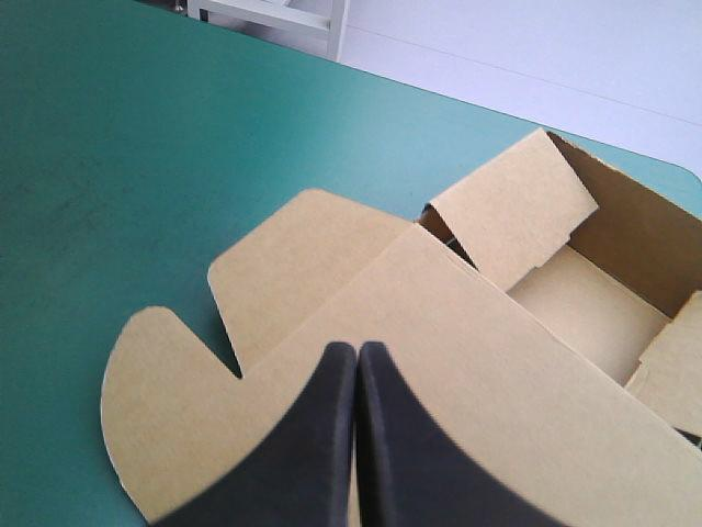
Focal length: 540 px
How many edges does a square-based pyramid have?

A square-based pyramid has eight edges.

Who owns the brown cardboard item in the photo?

The photo can't show who owns it, so I can't tell.

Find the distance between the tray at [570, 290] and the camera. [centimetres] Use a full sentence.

Seen from the camera, the tray at [570, 290] lies at a depth of 54.3 centimetres.

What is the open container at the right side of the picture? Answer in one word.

Box

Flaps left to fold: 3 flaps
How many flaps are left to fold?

There are 3 flaps left to fold.

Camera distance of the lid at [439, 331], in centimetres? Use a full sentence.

The lid at [439, 331] is at a depth of 38.0 centimetres.

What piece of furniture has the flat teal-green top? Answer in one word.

Table

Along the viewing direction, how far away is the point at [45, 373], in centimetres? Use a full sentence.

The point at [45, 373] sits 40.1 centimetres from the camera.

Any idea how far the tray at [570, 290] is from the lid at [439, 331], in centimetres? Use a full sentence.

The tray at [570, 290] and the lid at [439, 331] sit about 22.6 centimetres from each other.

